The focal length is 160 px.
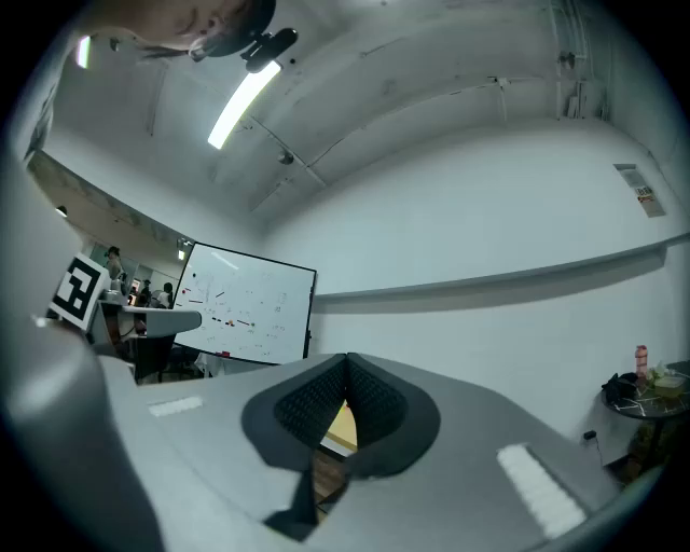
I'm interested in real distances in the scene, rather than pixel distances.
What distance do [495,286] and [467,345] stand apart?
40.8cm

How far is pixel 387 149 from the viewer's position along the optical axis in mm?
1556

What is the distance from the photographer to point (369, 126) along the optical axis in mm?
1336

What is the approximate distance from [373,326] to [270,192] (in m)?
2.519

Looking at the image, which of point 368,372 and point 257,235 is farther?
point 257,235

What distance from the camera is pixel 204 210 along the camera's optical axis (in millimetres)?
2136

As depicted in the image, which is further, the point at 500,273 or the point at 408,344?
the point at 408,344

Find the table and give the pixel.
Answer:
(343, 426)

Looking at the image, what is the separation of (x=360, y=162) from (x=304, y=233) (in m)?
1.132

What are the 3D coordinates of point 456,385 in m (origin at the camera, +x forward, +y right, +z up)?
(0.060, 0.052, -0.054)

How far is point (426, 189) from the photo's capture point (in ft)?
3.846

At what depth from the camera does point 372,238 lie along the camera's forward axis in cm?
131.9

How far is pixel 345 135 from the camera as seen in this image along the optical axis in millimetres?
1474

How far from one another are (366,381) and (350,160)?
2195 mm

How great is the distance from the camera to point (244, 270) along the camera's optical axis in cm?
126.6

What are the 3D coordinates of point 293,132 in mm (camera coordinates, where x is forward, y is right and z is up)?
(1559, -668, 1719)

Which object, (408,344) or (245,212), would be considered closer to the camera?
(408,344)

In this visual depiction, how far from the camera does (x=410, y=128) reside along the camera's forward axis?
1.284 m
